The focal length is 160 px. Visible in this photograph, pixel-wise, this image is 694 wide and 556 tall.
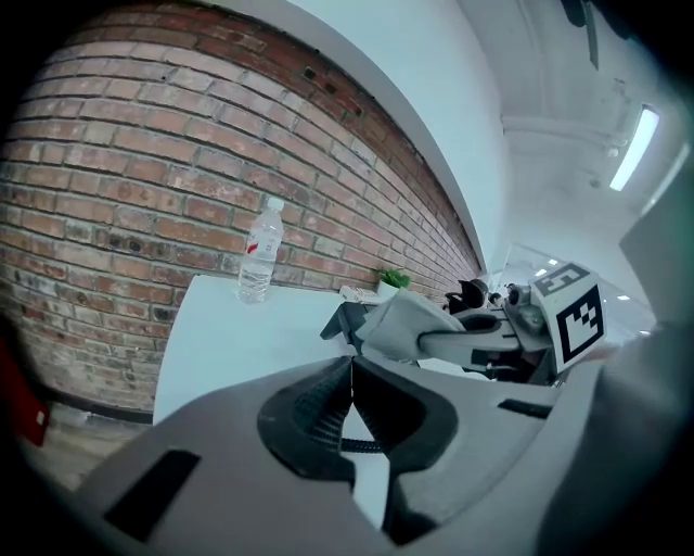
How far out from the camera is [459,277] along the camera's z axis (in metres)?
1.663

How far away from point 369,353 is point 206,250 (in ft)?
1.437

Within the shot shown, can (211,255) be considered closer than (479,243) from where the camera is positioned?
Yes

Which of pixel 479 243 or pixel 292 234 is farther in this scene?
pixel 479 243

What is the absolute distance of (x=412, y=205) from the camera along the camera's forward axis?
732mm

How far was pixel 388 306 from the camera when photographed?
0.189 metres

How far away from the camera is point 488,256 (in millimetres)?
1797

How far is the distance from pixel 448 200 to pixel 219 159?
1.182 meters

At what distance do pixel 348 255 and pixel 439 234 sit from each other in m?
0.748

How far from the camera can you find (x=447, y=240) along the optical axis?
1110 millimetres

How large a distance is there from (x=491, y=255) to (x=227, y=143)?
292.4 cm

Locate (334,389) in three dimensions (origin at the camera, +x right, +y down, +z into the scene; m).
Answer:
(-0.008, 0.061, 0.079)

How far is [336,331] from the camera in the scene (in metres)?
0.300

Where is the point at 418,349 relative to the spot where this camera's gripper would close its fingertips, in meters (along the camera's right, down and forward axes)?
(0.076, 0.033, 0.070)

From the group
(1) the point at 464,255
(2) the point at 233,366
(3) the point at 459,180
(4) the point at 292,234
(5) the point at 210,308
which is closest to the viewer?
(2) the point at 233,366

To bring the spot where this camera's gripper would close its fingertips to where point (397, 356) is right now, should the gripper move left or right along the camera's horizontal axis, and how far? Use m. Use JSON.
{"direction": "right", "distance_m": 0.054}

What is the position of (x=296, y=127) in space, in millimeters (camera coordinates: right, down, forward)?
(-140, -404, 340)

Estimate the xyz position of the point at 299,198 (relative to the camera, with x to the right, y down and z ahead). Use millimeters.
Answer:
(-138, -225, 430)

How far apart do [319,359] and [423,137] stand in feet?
2.542

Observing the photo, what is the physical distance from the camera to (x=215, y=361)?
0.166 m

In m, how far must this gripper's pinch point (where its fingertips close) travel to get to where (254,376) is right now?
0.166

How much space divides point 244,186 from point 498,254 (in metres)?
3.497

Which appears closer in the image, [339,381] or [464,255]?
[339,381]

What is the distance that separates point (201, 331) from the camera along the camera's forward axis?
19.6 cm

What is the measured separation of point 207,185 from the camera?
282mm

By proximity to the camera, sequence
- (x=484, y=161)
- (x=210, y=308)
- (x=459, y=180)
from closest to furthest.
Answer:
(x=210, y=308) → (x=459, y=180) → (x=484, y=161)

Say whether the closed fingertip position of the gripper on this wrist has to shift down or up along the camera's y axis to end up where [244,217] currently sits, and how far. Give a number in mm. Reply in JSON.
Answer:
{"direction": "up", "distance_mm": 205}
